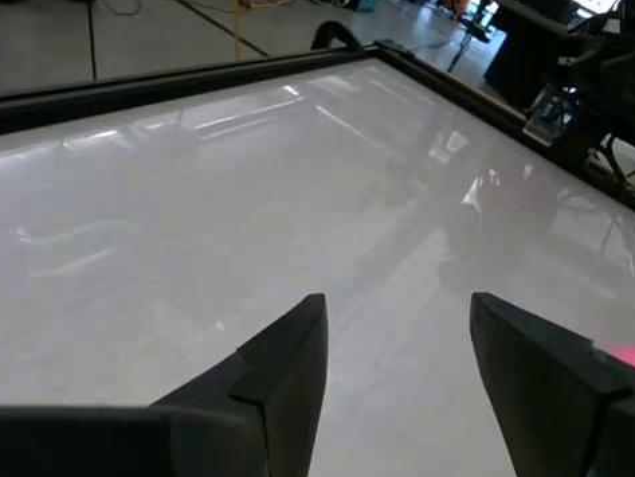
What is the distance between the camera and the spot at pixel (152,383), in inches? Roughly 9.1in
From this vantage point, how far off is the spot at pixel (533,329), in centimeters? Roughly 7.8cm
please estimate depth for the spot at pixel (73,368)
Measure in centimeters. Roughly 22.6cm
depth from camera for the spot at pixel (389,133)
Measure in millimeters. Roughly 563mm
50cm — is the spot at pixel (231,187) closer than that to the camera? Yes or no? Yes
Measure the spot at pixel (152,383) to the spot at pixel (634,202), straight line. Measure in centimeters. Roughly 72.8cm
